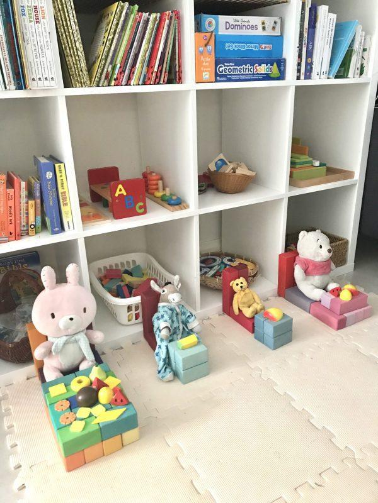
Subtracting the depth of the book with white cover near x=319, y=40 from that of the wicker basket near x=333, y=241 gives 1.1 feet.
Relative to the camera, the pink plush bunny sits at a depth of 5.7 feet.
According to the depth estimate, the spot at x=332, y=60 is 6.8 feet from the camera.
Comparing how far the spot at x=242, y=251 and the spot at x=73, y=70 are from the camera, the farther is the spot at x=242, y=251.
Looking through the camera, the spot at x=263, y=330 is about 6.3 feet away.
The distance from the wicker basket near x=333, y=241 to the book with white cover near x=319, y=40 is 2.3 feet.
